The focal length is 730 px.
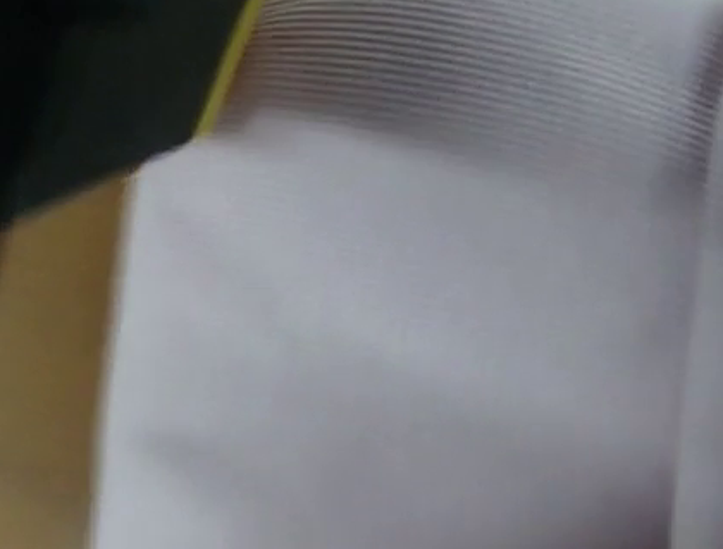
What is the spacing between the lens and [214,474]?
12.2 cm

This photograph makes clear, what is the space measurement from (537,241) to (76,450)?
9.2 cm

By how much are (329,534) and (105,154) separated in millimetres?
74

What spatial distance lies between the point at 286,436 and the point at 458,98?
0.215ft

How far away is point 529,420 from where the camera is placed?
117 millimetres

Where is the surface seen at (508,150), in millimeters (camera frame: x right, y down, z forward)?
(25, -22, 123)

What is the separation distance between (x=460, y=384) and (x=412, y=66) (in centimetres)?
5.6

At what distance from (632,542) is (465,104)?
8.0cm

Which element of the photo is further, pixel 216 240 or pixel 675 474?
pixel 216 240

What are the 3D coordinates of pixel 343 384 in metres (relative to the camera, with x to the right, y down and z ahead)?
(-0.003, 0.019, 0.123)

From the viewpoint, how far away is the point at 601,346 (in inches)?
4.64

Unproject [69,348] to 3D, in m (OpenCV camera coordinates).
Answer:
(-0.056, 0.013, 0.132)

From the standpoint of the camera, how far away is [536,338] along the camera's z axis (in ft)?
0.394

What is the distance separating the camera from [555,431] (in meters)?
0.116

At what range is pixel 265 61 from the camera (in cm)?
13.0

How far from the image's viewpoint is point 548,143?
121 mm

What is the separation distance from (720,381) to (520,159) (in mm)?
51

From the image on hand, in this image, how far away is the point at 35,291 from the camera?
0.446 feet

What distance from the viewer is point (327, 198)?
13.0cm
